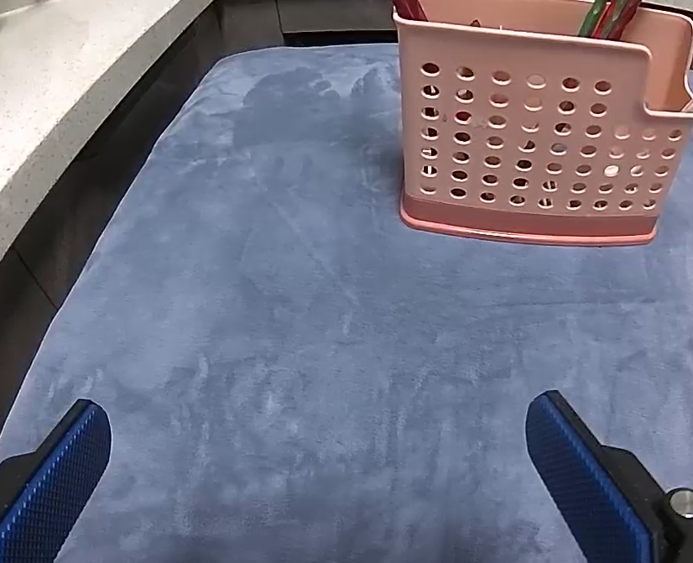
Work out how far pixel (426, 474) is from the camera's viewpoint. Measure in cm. 24.4 centimeters
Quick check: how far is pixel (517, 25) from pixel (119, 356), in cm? 32.3 centimeters
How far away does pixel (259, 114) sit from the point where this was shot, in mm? 449 millimeters
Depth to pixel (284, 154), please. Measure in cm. 41.0 centimeters
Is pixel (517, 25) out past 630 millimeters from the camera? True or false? false
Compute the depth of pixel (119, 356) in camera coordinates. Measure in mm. 301 millimeters
